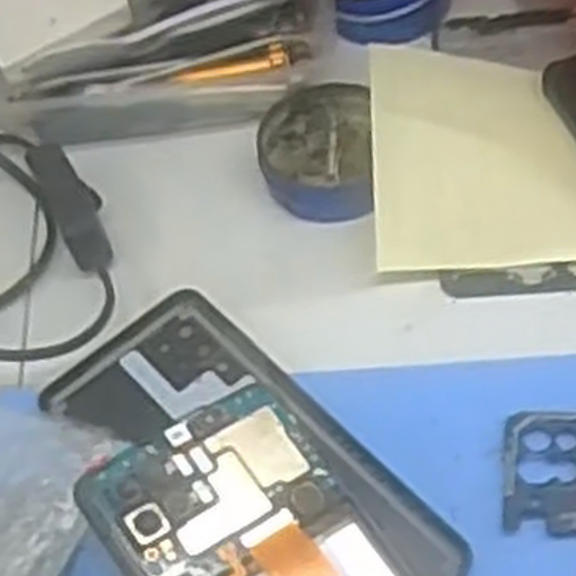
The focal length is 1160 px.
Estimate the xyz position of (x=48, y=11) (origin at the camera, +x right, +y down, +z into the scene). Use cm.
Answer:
(-10.8, -12.4, 54.7)

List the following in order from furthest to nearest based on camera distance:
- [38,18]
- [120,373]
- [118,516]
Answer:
1. [38,18]
2. [120,373]
3. [118,516]

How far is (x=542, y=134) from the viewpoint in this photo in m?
0.47

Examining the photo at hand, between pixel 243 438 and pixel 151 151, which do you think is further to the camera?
pixel 151 151

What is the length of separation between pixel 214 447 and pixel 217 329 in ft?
0.32

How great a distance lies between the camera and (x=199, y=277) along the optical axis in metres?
0.48

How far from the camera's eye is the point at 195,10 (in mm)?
543

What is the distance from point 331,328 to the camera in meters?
0.45

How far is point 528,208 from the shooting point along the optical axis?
1.506ft

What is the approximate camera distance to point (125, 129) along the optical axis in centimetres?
53.8

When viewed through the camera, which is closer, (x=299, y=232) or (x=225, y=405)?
(x=225, y=405)

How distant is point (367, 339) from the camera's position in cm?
44.4

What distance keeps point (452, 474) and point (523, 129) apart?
0.16m

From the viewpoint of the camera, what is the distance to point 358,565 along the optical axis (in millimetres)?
341

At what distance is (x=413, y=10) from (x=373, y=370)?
193 millimetres

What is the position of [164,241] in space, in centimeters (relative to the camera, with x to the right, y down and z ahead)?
(-5.2, -1.9, 49.9)

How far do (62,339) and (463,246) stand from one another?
165 millimetres

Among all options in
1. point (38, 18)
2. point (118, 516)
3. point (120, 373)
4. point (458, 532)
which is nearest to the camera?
point (118, 516)

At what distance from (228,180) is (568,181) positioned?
15.0cm

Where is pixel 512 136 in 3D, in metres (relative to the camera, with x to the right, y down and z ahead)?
(0.092, -0.062, 0.473)

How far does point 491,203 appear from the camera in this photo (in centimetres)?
46.1

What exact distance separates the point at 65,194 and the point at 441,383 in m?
0.18

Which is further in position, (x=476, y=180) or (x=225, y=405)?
(x=476, y=180)
